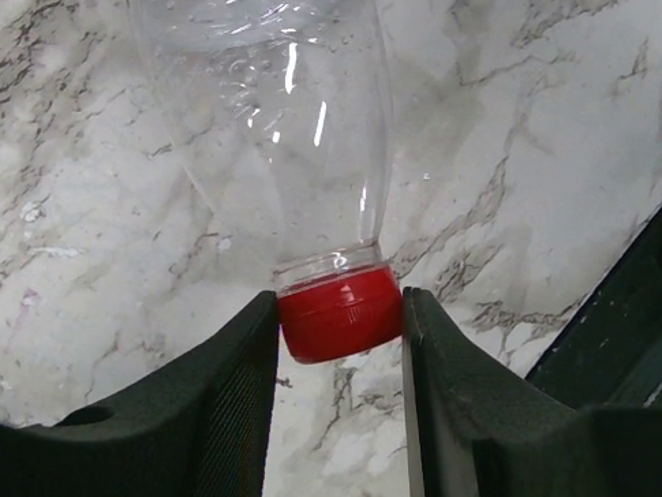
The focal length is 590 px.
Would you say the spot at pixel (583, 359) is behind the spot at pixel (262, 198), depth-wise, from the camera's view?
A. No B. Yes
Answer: B. Yes
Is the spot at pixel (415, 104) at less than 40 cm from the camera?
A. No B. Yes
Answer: B. Yes
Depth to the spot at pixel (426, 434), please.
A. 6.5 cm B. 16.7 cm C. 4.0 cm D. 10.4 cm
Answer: D. 10.4 cm
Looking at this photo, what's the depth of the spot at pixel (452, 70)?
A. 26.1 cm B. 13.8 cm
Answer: A. 26.1 cm
